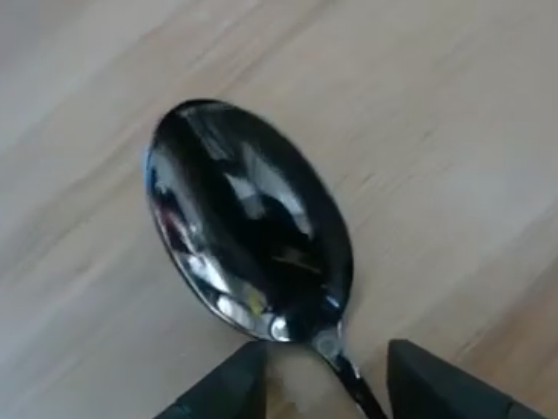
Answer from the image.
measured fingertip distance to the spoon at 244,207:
4.0 cm.
